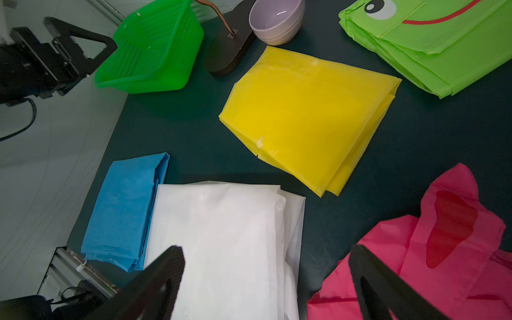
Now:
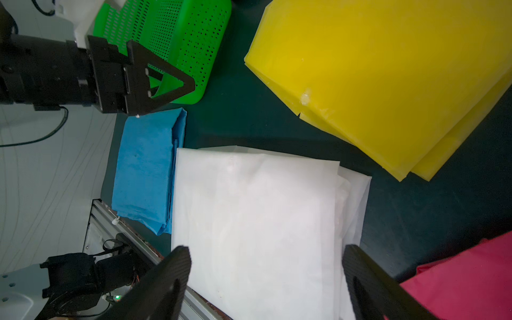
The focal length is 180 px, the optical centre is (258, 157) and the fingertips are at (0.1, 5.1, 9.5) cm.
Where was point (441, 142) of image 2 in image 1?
[341, 168]
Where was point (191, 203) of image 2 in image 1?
[166, 231]
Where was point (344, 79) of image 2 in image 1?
[283, 130]
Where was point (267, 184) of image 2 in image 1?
[229, 206]
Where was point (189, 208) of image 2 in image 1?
[163, 236]
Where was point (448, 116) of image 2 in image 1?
[341, 152]
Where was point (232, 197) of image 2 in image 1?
[202, 220]
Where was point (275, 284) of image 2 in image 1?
[232, 290]
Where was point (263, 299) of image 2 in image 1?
[223, 306]
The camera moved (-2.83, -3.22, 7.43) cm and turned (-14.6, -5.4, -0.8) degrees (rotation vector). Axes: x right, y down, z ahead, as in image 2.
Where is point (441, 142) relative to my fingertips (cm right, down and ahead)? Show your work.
Same point in image 1: (341, 168)
Lens distortion: small
With the camera's turn undone = (341, 168) rotated by (14.6, 5.4, 0.8) degrees = (364, 122)
Disparity in x = 364 - 441 = -77 px
Pixels from centre = 364 - 258 = 106 px
Depth = (focal length * move right - pixels from centre * move ahead) / disparity = (180 * (-2.83) - 106 * 7.43) / (-77) = (-509.4 - 787.58) / (-77) = -1296.98 / (-77) = 16.8 cm
Right of the camera = (x - centre x) * depth / focal length = (441 - 258) * 16.8 / 180 = 17.1 cm
Down from the camera = (y - centre y) * depth / focal length = (142 - 157) * 16.8 / 180 = -1.4 cm
From the fingertips = (right, down, depth) - fingertips = (17.1, -1.4, 16.8) - (0.1, 5.1, 9.5) = (17.0, -6.5, 7.3) cm
Would closing now pinch that exact spot? no
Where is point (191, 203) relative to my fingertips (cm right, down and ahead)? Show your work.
Same point in image 1: (166, 231)
Lens distortion: small, but non-square pixels can throw off triangulation
Depth ≈ 27.6 cm
Right of the camera ≈ -10.5 cm
Down from the camera ≈ 6.7 cm
From the fingertips = (right, down, depth) - fingertips = (-10.5, 6.7, 27.6) - (0.1, 5.1, 9.5) = (-10.6, 1.6, 18.1) cm
Would closing now pinch that exact spot? no
